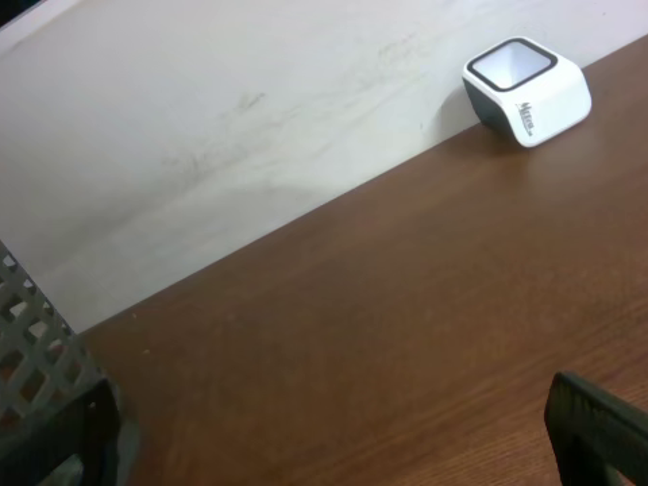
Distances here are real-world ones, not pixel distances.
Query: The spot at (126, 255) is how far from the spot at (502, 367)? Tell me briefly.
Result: It comes to 56.1 cm.
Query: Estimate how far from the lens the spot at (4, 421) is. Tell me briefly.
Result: 27.5 cm or so.
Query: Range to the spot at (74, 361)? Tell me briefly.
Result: 35.3 cm, roughly.
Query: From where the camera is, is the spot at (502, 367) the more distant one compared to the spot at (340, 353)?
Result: No
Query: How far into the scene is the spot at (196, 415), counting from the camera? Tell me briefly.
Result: The spot at (196, 415) sits about 39.5 cm away.
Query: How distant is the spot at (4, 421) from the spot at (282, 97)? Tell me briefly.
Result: I get 44.6 cm.
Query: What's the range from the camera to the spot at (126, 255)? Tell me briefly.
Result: Roughly 65.7 cm.
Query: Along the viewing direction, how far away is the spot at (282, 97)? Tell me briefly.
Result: Roughly 57.1 cm from the viewpoint.
